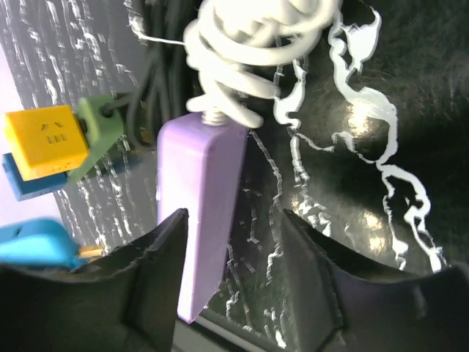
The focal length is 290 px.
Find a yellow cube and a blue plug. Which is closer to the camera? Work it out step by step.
Yellow cube: at (46, 139), depth ≈ 28.9 cm
Blue plug: at (38, 242), depth ≈ 15.4 cm
Depths: 15.4 < 28.9
Closer to the camera: blue plug
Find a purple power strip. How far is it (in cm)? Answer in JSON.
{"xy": [201, 157], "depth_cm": 14.9}
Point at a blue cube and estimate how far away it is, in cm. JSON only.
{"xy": [25, 190], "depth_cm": 37.7}
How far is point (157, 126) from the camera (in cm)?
22.8
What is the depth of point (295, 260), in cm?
11.2
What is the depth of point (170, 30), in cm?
18.1
